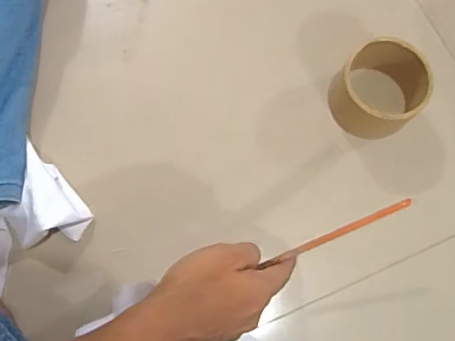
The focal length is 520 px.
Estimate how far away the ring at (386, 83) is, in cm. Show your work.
Edge pixels: (328, 91), (432, 91)
Actual span ≈ 10.4 cm
Apparent span = 432 − 328 = 104 px
Distance from the camera = focal length × actual span ÷ apparent span = 520 × 10.4 ÷ 104 = 52.0 cm
